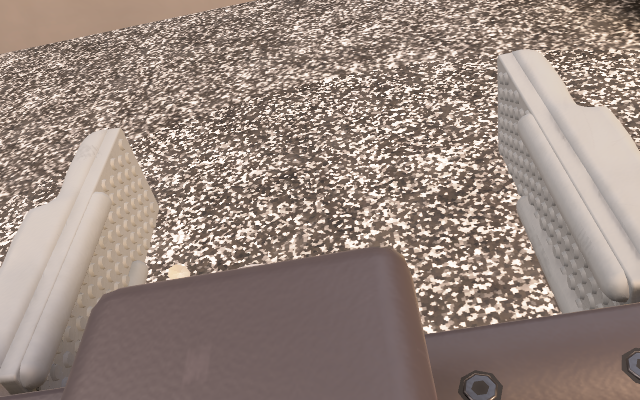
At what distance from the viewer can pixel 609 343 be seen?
6.8 centimetres

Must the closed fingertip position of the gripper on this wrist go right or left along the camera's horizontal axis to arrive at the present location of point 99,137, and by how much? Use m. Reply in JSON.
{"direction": "left", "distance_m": 0.053}

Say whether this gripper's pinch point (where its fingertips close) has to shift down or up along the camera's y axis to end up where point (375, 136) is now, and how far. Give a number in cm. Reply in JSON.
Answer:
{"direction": "up", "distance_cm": 6.1}

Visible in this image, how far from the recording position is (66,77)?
1.071 m

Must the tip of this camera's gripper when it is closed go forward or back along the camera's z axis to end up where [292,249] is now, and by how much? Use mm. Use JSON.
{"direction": "forward", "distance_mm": 450}

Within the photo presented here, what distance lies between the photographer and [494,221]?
0.581 meters

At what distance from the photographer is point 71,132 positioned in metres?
0.902

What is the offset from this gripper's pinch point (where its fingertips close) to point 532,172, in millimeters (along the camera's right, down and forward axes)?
(47, 11, -30)

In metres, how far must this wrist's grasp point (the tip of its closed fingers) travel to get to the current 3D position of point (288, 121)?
0.652

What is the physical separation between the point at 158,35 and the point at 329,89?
1.513 ft

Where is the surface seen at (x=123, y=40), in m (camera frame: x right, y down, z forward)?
(-0.379, -0.307, 1.156)

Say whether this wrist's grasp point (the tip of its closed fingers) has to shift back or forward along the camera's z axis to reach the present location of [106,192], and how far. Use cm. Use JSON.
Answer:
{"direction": "back", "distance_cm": 1.9}

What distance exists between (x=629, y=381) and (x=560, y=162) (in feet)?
0.175

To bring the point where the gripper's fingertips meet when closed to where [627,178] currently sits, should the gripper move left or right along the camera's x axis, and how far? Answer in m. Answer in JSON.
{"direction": "right", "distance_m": 0.054}

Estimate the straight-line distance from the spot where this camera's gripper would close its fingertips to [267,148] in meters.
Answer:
0.609

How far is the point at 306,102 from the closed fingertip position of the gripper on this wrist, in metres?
0.685

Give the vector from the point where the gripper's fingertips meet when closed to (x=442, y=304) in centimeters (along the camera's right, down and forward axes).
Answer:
(10.7, 10.6, 35.9)

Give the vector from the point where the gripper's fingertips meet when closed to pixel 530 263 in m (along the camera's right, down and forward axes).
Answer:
(0.188, 0.073, 0.375)

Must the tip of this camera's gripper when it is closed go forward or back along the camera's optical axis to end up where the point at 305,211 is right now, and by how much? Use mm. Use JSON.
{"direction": "forward", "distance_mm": 493}

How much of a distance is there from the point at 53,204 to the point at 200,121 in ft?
2.419
